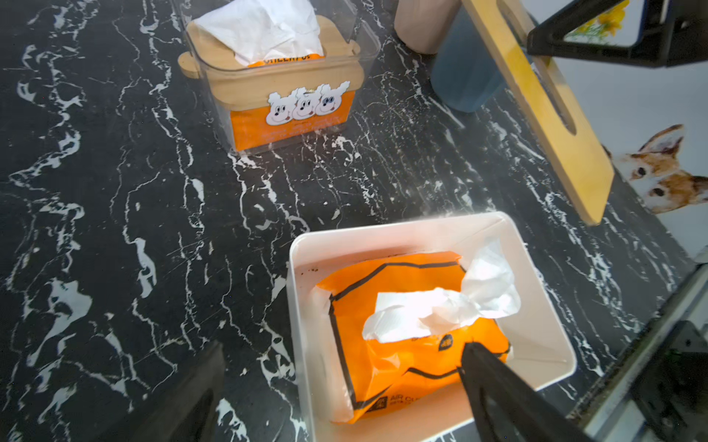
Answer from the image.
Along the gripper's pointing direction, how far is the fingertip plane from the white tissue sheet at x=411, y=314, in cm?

Approximately 5.0 cm

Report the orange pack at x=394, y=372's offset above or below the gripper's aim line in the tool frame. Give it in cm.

Down by 6.4 cm

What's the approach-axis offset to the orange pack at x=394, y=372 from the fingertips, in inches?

Approximately 1.4 in

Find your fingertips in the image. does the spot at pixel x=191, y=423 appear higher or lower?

Lower

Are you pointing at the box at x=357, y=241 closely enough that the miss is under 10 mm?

No

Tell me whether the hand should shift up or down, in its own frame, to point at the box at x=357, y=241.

Down

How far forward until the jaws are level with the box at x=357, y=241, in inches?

Approximately 4.3 in

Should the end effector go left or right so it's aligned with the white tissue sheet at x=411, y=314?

Right

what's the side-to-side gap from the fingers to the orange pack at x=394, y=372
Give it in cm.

Right by 3.1 cm

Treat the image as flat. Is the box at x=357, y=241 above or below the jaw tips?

Above

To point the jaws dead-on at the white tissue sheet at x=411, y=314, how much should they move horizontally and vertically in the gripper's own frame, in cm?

Right by 4.1 cm / down by 3.4 cm

